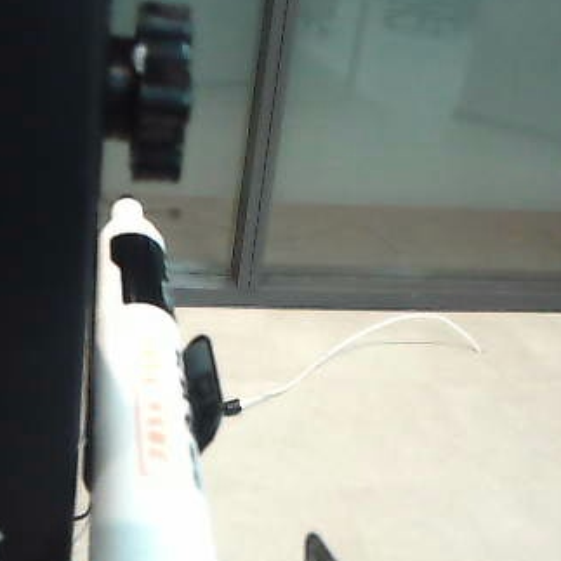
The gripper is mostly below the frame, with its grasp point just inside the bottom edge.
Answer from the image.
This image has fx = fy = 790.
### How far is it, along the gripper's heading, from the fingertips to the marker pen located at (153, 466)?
0.007 m along the approach axis.

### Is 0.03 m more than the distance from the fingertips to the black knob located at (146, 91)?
No

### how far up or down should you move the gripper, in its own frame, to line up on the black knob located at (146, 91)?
Move the gripper 0.048 m up.

